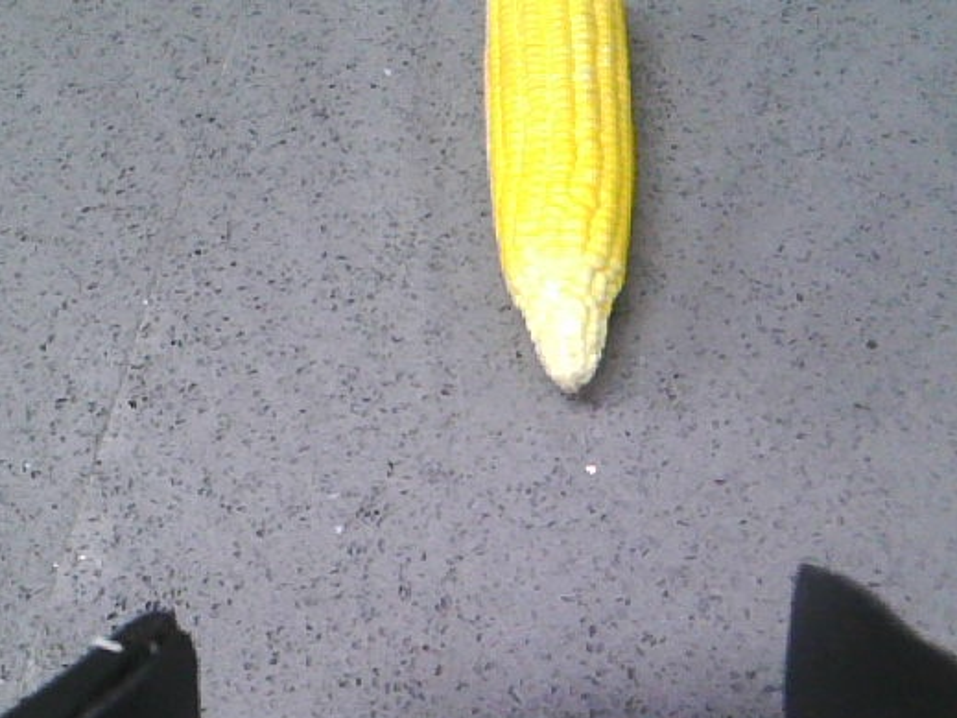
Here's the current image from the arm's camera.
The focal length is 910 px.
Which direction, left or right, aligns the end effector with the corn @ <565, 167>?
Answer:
Right.
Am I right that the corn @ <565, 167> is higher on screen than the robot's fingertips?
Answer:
Yes.
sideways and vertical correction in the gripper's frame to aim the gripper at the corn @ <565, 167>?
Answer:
It's 0.8 inches right and 1.8 inches up.
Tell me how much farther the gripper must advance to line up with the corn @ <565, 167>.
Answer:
The corn @ <565, 167> is 7.4 inches ahead.
